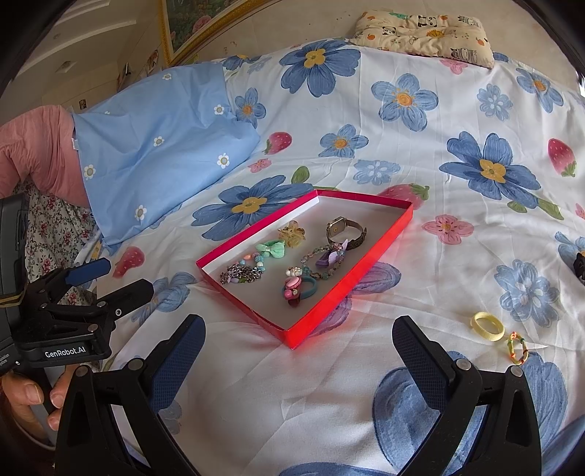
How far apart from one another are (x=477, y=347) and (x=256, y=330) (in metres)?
0.208

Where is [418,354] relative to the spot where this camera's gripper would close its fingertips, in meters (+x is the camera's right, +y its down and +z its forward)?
(0.046, 0.004, -0.057)

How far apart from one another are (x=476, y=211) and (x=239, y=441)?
0.439 metres

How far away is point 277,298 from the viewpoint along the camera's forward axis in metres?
0.256

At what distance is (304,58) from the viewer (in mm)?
515

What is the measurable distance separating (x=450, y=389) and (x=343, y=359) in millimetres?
124

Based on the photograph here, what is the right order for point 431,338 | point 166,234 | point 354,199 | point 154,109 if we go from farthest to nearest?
point 154,109 → point 166,234 → point 354,199 → point 431,338

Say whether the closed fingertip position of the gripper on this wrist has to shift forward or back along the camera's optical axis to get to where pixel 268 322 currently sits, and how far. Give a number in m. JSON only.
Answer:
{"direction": "forward", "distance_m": 0.063}

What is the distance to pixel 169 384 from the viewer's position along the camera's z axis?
0.209 feet

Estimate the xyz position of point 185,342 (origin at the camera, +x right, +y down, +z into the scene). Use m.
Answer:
(-0.047, 0.039, 0.082)

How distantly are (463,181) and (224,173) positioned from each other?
2.255 feet

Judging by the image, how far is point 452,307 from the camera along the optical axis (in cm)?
18.0

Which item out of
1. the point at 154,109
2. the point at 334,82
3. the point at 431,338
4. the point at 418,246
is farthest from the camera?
the point at 154,109

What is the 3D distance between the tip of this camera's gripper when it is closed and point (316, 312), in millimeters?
70

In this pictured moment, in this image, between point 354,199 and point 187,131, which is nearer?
point 354,199

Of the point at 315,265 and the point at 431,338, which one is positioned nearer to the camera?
the point at 431,338

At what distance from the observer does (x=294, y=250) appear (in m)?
0.333

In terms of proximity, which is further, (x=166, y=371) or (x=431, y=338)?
(x=431, y=338)

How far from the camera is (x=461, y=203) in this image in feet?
1.039

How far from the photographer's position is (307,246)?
0.334 meters

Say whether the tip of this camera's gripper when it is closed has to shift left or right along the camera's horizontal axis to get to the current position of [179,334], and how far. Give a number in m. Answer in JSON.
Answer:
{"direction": "left", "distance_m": 0.051}

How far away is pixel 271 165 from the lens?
0.656 meters

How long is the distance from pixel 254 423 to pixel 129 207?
67.6 centimetres

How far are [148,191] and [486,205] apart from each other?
2.724 ft

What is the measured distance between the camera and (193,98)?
69.8cm

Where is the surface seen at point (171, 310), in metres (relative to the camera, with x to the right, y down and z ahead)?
(-0.151, 0.071, 0.235)

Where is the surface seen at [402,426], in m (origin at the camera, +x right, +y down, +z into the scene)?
(0.070, 0.117, 0.104)
